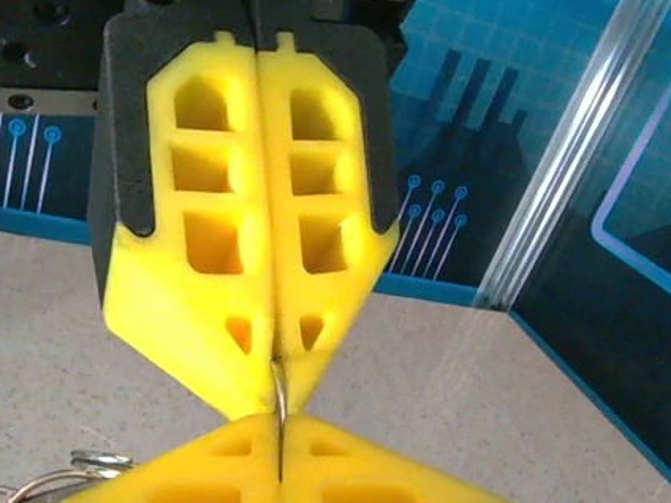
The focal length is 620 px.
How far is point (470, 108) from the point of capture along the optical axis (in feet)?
2.594

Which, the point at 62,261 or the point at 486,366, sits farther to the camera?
the point at 486,366

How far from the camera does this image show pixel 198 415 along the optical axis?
0.478 metres

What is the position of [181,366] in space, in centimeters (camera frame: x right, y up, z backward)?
(-2.7, -2.0, -10.6)

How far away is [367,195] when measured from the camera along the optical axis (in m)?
0.113

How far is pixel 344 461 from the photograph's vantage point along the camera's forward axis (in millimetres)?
77

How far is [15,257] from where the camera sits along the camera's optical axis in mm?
570

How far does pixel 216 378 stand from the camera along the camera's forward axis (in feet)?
0.332

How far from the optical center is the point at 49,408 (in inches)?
16.75

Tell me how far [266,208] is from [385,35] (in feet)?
0.250

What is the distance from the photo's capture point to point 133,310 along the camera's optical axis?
0.102m

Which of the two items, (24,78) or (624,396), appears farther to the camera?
(624,396)

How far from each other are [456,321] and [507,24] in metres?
0.367

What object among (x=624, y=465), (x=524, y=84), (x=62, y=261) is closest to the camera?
(x=62, y=261)

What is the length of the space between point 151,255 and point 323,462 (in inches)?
1.60

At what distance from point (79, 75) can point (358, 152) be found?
0.222ft

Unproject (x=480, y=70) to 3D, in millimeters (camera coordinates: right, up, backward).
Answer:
(177, 223, -770)

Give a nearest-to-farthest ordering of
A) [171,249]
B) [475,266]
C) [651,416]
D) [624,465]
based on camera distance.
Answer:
[171,249], [624,465], [651,416], [475,266]

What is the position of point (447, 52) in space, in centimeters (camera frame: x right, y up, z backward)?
(13.3, 23.8, -74.6)

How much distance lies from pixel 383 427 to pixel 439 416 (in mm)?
71

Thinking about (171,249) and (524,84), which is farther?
(524,84)

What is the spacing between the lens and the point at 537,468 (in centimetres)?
58.1

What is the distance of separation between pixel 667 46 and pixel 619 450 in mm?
467
